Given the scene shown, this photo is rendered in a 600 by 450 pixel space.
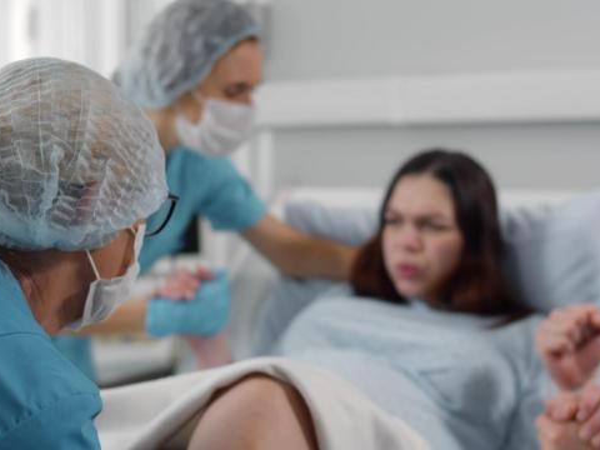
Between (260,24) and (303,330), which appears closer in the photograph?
(303,330)

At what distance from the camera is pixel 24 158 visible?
77cm

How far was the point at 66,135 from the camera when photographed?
2.56ft

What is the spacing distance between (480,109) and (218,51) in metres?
0.76

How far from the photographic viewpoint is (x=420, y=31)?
2.02 metres

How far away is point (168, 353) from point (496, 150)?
1.27 meters

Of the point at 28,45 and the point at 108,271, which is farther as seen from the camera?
the point at 28,45

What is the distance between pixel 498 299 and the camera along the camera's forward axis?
1.61 metres

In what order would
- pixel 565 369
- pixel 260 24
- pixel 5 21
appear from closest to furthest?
pixel 565 369, pixel 5 21, pixel 260 24

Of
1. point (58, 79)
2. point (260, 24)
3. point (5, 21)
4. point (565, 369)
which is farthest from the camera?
point (260, 24)

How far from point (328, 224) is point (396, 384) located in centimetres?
65

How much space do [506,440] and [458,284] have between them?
36cm

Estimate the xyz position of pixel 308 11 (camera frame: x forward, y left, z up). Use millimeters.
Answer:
(2160, -25, 644)

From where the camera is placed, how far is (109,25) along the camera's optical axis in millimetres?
1819

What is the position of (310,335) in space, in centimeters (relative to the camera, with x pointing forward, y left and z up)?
(164, -2, -25)

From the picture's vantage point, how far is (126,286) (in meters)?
0.94

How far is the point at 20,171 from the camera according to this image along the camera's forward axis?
0.77 meters

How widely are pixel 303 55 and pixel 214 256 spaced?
69cm

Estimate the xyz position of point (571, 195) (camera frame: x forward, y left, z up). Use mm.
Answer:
(1773, -678, 73)

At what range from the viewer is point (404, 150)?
2.08 m

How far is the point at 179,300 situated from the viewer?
5.30 ft

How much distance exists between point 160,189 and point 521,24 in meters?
1.32

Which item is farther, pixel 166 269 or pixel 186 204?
pixel 166 269
